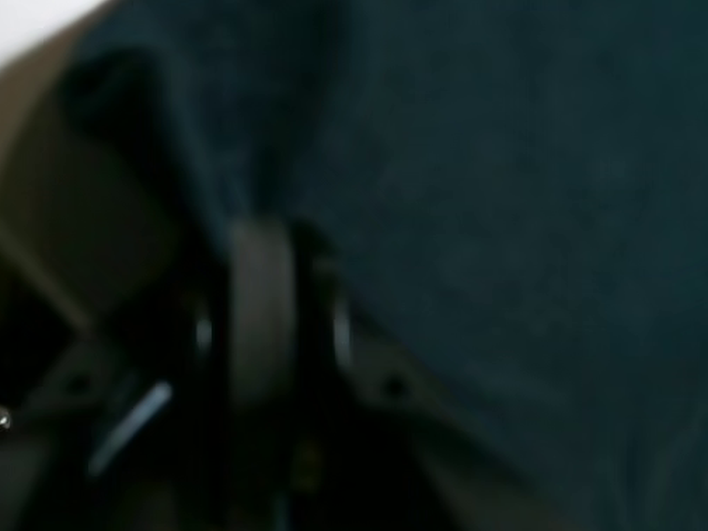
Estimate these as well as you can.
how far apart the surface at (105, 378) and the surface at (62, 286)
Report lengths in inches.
1.4 inches
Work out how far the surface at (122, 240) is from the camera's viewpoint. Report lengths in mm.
116 millimeters
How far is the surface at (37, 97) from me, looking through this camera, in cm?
10.8 centimeters
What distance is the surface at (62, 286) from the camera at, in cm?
11.3 centimeters
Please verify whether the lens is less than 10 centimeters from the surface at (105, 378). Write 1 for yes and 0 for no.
1
